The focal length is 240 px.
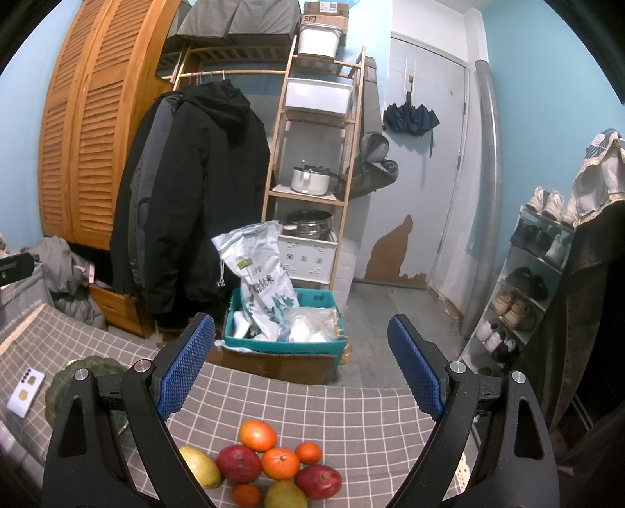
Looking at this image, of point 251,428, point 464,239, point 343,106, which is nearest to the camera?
point 251,428

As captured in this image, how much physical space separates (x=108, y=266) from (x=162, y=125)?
0.80 meters

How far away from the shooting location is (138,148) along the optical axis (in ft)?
1.98

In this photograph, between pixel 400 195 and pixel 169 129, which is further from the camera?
pixel 400 195

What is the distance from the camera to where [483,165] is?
1.27 meters

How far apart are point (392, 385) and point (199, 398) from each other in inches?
33.65

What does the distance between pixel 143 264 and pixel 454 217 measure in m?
1.93

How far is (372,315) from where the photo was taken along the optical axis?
4.694ft

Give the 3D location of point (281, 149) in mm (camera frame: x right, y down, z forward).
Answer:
(-100, -479, 1045)

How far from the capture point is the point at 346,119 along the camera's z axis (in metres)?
0.78

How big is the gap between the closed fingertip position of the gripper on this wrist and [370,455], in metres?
0.41

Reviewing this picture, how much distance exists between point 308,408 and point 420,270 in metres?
1.69

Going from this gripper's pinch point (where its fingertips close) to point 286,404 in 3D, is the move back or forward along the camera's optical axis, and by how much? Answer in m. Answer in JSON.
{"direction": "forward", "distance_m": 0.286}

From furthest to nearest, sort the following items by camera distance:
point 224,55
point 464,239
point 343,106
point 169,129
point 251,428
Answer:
point 464,239, point 224,55, point 343,106, point 169,129, point 251,428

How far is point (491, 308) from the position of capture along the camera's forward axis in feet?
2.89

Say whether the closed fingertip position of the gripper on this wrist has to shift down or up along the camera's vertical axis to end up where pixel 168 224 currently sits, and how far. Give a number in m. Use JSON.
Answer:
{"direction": "up", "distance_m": 0.117}

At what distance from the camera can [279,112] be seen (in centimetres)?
77.1

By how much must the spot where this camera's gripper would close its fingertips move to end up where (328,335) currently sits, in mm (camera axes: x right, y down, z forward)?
(73, 201, 537)

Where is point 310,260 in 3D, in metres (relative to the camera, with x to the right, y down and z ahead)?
(0.029, 0.027, 0.878)

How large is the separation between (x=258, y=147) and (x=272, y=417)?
0.92 m

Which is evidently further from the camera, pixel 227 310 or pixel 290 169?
pixel 290 169

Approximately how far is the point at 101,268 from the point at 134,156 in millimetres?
680

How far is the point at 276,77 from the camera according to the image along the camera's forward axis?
0.93 metres

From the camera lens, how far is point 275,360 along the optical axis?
635mm

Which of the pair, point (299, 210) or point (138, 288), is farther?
point (299, 210)

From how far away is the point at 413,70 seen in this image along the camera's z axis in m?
1.24

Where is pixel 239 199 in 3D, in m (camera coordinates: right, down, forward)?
(-0.206, -0.173, 0.754)
